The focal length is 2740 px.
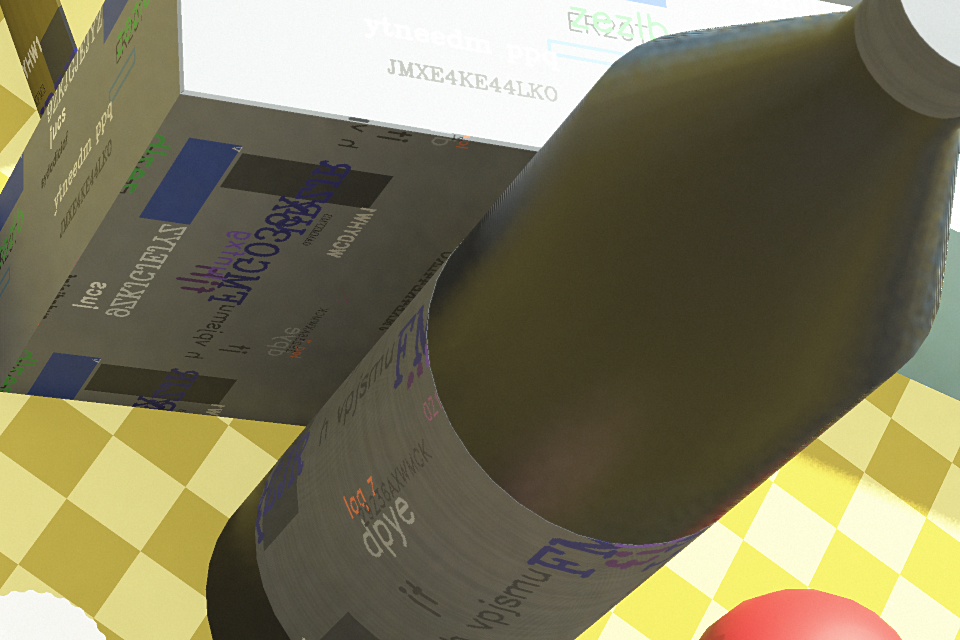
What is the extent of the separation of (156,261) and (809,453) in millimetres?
252

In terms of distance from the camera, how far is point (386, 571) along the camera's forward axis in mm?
655

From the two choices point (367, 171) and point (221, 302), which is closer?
point (367, 171)

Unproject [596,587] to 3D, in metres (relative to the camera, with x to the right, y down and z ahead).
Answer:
(0.027, 0.062, 0.638)

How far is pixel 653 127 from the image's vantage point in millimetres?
548

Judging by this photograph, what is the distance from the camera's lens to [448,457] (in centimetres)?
61.6

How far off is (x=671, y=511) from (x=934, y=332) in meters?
0.28

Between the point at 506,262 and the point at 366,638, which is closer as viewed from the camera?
the point at 506,262

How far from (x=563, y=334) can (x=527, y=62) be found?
0.12 m

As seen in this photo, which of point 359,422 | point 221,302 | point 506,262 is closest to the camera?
point 506,262

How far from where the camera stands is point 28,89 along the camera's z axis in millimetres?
794

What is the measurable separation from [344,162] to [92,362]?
11.9cm

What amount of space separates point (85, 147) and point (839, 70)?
23.8 centimetres

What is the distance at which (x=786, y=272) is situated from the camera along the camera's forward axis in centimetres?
53.7

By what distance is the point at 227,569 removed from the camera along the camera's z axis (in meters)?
0.73

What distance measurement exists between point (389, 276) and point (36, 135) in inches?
4.33

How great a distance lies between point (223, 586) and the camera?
73.0 cm

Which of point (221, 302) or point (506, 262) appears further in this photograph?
point (221, 302)

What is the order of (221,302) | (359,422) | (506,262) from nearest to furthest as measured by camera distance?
(506,262)
(359,422)
(221,302)

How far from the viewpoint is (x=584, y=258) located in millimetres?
554

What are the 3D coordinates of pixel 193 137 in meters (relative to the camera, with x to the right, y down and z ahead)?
(-0.067, -0.042, 0.636)

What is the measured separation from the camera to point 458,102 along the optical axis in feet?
2.13

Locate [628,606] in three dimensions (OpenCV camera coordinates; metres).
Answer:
(0.043, 0.083, 0.797)
